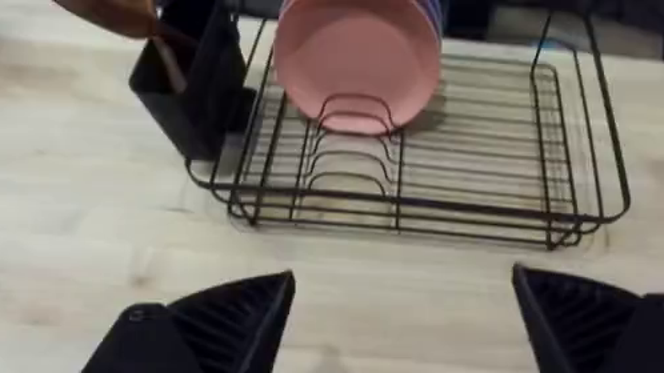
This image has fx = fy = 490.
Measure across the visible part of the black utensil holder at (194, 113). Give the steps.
Actual size ≈ 12.0 cm
Edges: (143, 51), (250, 100)
Size in the image = √((250 - 143)² + (100 - 51)²) = 118 px
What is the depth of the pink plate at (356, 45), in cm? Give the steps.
Actual size ≈ 17.5 cm
Edges: (276, 67), (439, 67)
Size in the image = 439 - 276 = 163 px
Distance from the camera = focal length × actual size / size in the image = 490 × 17.5 / 163 = 52.6 cm
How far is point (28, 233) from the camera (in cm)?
49.3
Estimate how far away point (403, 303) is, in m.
0.482
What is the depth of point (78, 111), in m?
0.574
